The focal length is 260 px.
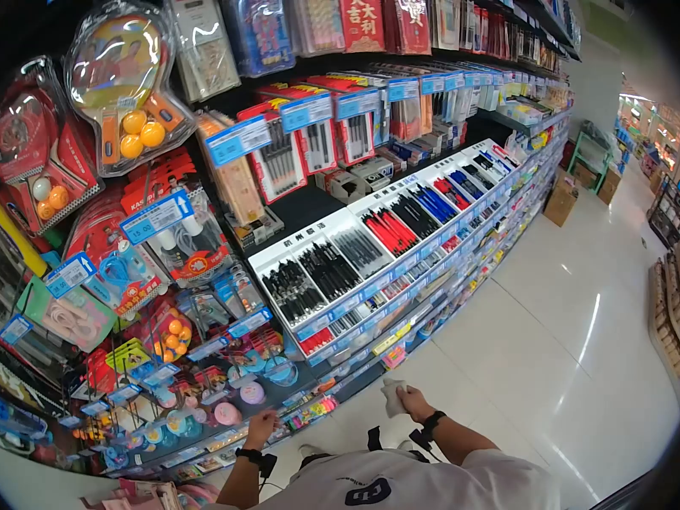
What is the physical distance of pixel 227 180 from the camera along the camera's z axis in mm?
419

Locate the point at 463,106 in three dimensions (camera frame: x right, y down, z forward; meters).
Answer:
(0.417, -0.481, 0.687)

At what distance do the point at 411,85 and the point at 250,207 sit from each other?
0.38 meters

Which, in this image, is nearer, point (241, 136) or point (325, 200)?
point (241, 136)

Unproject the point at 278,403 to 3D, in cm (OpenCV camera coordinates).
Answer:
(-22.0, 56.4, 85.1)

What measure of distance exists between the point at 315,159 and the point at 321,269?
252 mm

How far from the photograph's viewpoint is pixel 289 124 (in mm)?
308

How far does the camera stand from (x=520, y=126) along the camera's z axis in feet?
2.94

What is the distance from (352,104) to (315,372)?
2.855ft

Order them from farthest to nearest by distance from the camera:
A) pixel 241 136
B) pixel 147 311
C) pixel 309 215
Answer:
1. pixel 309 215
2. pixel 147 311
3. pixel 241 136

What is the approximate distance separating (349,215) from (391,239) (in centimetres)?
12.9

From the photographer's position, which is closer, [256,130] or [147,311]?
[256,130]

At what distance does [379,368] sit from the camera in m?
1.36

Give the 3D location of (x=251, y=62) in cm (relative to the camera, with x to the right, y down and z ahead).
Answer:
(-13.7, -31.7, 32.4)

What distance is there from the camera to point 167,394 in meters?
0.69

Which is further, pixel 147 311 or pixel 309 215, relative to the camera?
pixel 309 215

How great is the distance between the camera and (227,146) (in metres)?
0.28

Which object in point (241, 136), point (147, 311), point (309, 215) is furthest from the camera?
point (309, 215)

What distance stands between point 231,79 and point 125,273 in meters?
0.42

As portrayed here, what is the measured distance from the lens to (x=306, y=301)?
0.58 metres

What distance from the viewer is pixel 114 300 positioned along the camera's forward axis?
38.6 cm

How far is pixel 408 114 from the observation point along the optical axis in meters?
0.59

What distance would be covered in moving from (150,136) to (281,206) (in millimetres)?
550
